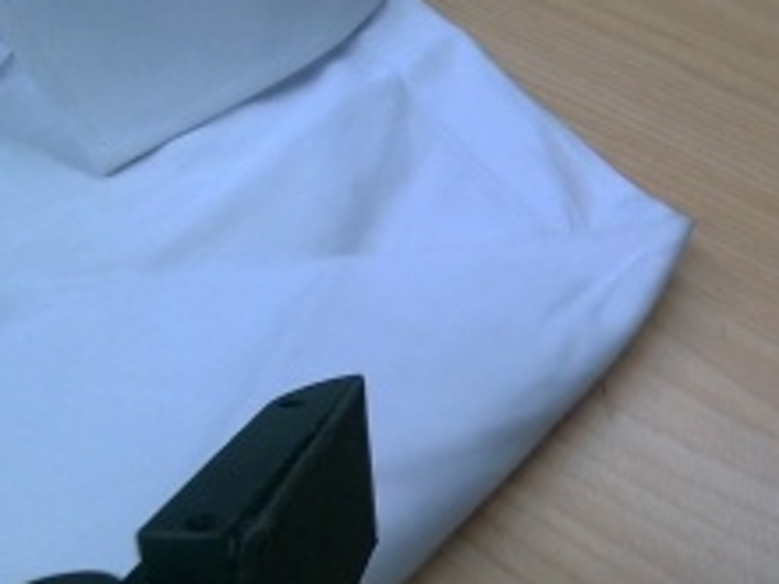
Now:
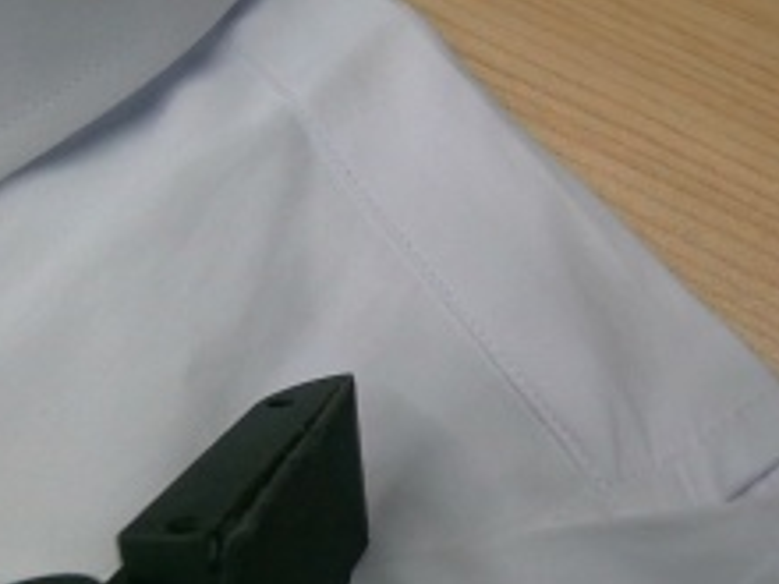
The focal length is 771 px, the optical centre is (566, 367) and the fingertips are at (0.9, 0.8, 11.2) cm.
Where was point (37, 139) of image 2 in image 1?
[248, 90]
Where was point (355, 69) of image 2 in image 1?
[432, 57]
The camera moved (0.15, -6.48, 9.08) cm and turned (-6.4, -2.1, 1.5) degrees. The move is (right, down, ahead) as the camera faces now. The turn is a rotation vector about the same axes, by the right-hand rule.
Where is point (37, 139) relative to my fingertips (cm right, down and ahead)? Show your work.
Match in image 1: (248, 90)
Lens distortion: small
With the camera's turn undone = (248, 90) rotated by (6.4, 2.1, -1.5) degrees = (258, 2)
Shift in x = 258 - 37 = 221 px
Pixels from centre = 258 - 566 = -308 px
Depth = (focal length * move right - pixels from centre * move ahead) / shift = (771 * 0.15 - (-308) * 9.08) / 221 = (115.65 - (-2796.64)) / 221 = 2912.29 / 221 = 13.2 cm
Right of the camera = (x - centre x) * depth / focal length = (37 - 566) * 13.2 / 771 = -9.1 cm
Down from the camera = (y - centre y) * depth / focal length = (139 - 367) * 13.2 / 771 = -3.9 cm
From the fingertips = (right, down, depth) - fingertips = (-9.1, -3.9, 13.2) - (0.9, 0.8, 11.2) = (-10.0, -4.7, 2.0) cm
Between the fingers? no
